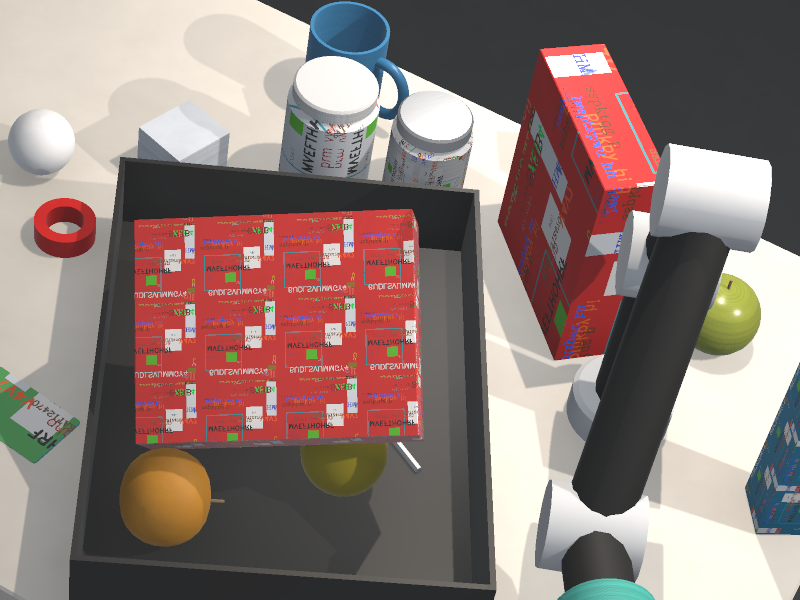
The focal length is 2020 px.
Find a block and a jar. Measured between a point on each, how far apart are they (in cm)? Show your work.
Block: pixel (184, 137), depth ~ 172.9 cm
Jar: pixel (330, 119), depth ~ 166.6 cm
Difference in the image plane ~ 12.8 cm
Depth difference = 172.9 - 166.6 = 6.3 cm
Total distance = sqrt(difference in the image plane**2 + depth difference**2) = sqrt(12.8**2 + 6.3**2) = 14.3 cm
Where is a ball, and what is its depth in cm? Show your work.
Pixel: (41, 141)
Opposite edges: (8, 142), (74, 142)
Apparent size = 74 - 8 = 66 px
Actual size ~ 5.5 cm
Distance from the camera = focal length * actual size / apparent size = 2020 * 5.5 / 66 = 168.3 cm
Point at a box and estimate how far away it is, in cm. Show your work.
Pixel: (575, 194)
Opposite edges: (544, 336), (611, 60)
Apparent size = sqrt((611 - 544)**2 + (336 - 60)**2) = 284 px
Actual size ~ 23.8 cm
Distance from the camera = focal length * actual size / apparent size = 2020 * 23.8 / 284 = 169.3 cm
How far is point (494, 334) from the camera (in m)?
1.69
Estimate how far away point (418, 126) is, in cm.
170.4
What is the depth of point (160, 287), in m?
1.47
